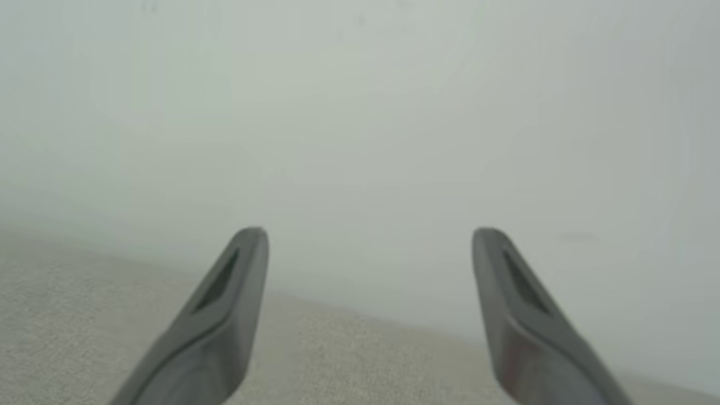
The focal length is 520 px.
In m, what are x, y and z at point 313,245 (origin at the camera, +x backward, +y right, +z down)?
(-0.653, -0.060, 0.054)

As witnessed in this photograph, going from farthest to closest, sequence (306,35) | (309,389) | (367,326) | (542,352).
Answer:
1. (306,35)
2. (367,326)
3. (309,389)
4. (542,352)

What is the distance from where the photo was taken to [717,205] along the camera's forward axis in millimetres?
527

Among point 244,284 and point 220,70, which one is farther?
point 220,70

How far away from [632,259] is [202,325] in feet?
1.929

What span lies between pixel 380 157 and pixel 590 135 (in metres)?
0.227

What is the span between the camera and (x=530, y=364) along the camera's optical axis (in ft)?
0.258

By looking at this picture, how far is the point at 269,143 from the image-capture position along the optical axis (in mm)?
627

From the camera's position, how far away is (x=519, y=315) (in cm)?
8.2

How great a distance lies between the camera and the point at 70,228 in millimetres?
747

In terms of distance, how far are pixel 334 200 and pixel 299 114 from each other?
0.110 metres

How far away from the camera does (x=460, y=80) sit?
55.4 cm

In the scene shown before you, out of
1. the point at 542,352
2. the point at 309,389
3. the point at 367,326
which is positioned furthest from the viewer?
the point at 367,326

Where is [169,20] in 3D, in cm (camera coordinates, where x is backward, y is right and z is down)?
(-61.4, -22.7, -21.7)

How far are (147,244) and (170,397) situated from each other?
2.315 ft

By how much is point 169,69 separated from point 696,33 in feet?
1.879

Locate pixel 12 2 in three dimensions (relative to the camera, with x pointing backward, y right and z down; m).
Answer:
(-0.663, -0.451, -0.260)

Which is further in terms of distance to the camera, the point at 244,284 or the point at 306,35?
the point at 306,35

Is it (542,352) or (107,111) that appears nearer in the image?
(542,352)

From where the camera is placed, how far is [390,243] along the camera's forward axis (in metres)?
0.627

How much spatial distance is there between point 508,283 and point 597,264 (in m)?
0.547

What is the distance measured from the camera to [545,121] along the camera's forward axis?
54.5 centimetres

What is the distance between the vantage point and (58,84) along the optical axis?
0.680 meters
